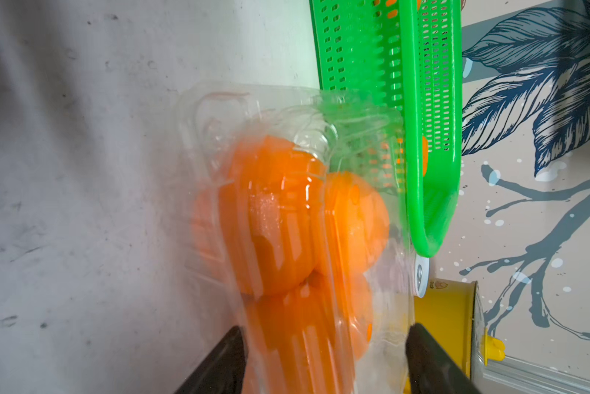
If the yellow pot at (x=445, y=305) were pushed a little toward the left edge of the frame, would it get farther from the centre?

no

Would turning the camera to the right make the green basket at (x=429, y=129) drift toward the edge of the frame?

no

